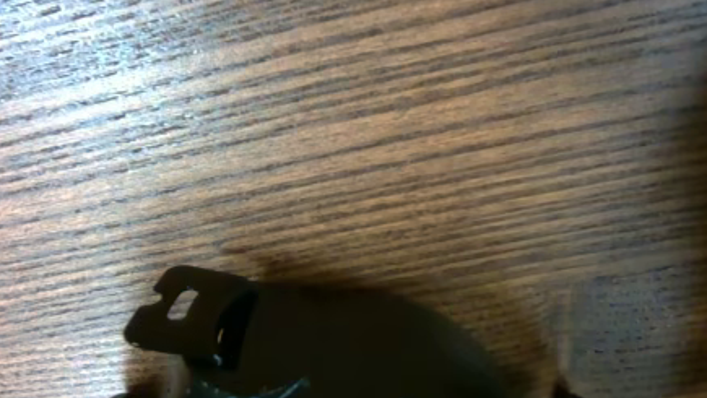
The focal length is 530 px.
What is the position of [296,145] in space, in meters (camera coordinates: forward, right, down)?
(0.079, -0.008, -0.008)

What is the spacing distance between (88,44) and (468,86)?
0.053m

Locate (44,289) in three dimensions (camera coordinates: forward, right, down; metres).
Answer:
(0.088, -0.052, 0.015)

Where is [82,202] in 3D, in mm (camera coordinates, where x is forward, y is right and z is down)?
(82, -43, 1)

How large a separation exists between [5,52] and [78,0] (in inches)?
0.54

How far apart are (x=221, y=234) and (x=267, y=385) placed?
30 mm

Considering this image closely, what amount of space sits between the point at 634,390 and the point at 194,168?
8.6 cm

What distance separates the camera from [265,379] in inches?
2.47

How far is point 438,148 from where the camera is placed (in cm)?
7.9

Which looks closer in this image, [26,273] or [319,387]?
[319,387]

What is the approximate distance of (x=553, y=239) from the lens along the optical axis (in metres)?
0.083

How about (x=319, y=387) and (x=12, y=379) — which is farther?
(x=12, y=379)

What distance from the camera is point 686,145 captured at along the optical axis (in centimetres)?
7.8

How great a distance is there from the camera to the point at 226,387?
6.2cm

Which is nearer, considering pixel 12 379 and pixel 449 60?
pixel 449 60

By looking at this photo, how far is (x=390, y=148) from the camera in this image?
0.079 m

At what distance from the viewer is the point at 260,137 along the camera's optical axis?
7.8 cm

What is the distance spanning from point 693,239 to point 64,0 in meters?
0.099

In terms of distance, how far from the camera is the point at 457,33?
7.3cm

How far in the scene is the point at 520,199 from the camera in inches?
3.20
